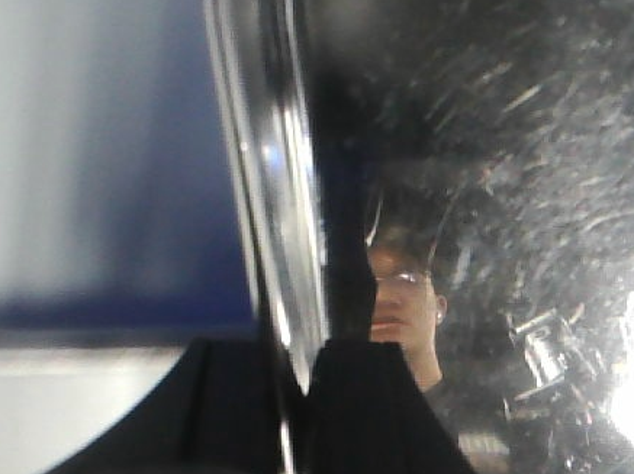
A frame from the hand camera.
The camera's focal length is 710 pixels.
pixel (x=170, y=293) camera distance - 20.2 cm.
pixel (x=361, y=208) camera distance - 14.2 cm.
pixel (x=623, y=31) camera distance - 13.5 cm.
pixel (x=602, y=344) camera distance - 14.9 cm.
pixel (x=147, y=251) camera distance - 20.2 cm.
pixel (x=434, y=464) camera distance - 8.2 cm.
